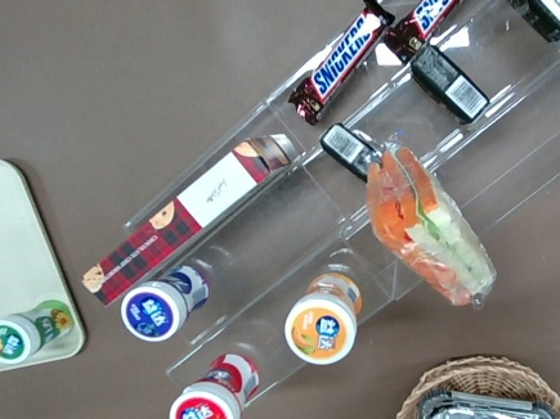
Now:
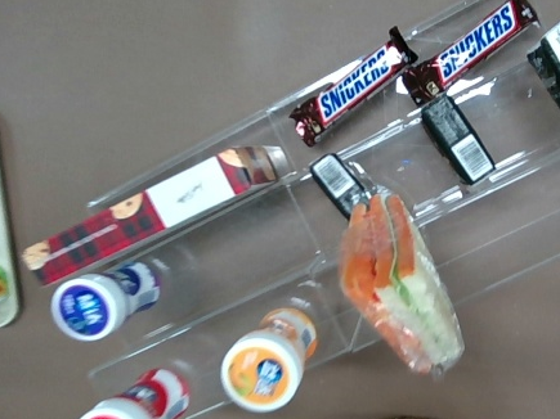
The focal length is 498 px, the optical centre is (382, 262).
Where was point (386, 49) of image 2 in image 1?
[364, 16]
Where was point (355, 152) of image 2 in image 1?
[358, 118]
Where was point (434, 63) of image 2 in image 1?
[411, 19]
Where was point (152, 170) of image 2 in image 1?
[175, 180]
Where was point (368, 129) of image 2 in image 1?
[363, 96]
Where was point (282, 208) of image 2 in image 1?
[302, 187]
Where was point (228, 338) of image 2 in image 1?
[279, 316]
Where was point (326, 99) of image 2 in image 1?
[319, 77]
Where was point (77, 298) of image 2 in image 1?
[142, 305]
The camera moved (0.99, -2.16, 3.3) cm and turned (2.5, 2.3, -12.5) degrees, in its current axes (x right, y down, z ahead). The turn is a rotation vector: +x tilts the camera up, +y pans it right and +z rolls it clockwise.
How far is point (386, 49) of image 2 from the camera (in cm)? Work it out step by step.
In image 1: (364, 16)
Lens distortion: small
Corrected for the turn = (364, 16) rotated by (-2.5, -2.3, 12.5) degrees = (395, 42)
Shift in x = 395 - 386 = 9 px, too small to triangulate
Depth by eye ~ 47.1 cm
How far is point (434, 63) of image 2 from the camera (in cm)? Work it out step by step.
In image 1: (411, 19)
Lens distortion: small
Corrected for the turn = (411, 19) rotated by (-2.5, -2.3, 12.5) degrees = (439, 56)
Shift in y = 56 - 63 = -7 px, too small to triangulate
Depth by eye ~ 47.5 cm
